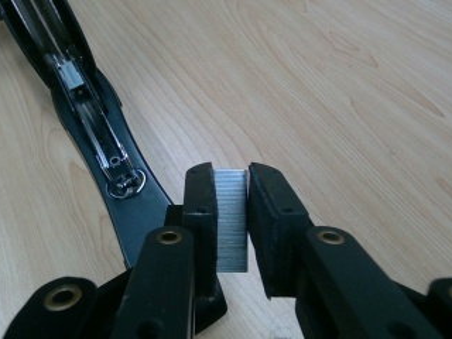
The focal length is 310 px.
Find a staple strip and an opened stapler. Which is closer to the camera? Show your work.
Staple strip: at (230, 218), depth ~ 9.9 cm
Opened stapler: at (89, 134), depth ~ 23.5 cm
Comparison: 9.9 < 23.5
Closer: staple strip
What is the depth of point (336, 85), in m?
0.278
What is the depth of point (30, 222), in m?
0.228
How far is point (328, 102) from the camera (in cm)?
26.9
